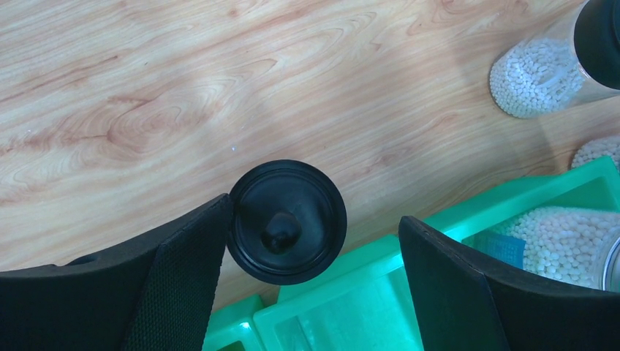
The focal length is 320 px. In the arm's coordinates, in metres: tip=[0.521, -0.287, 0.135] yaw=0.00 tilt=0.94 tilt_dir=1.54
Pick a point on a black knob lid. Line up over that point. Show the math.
Black knob lid: at (285, 180)
Spot straight below the gripper: (313, 217)
Offset right in the picture ≈ -0.014 m
Offset up in the picture ≈ 0.018 m
Picture right, in the arm's axes = (cos(yaw), sin(yaw)) = (cos(0.00), sin(0.00)) = (1.000, 0.000)
Picture up, in the arm's axes = (-sin(yaw), cos(yaw)) = (0.000, 1.000)
Move = offset right × picture right + offset up × picture up = -0.014 × (1.000, 0.000) + 0.018 × (0.000, 1.000) = (-0.014, 0.018) m
Target = tip + move = (0.521, -0.287) + (-0.014, 0.018) = (0.507, -0.269) m
Distance to move = √((-0.014)² + 0.018²) = 0.023 m
Lined up to begin with (within 0.02 m)? 0.023 ≥ 0.02, so no
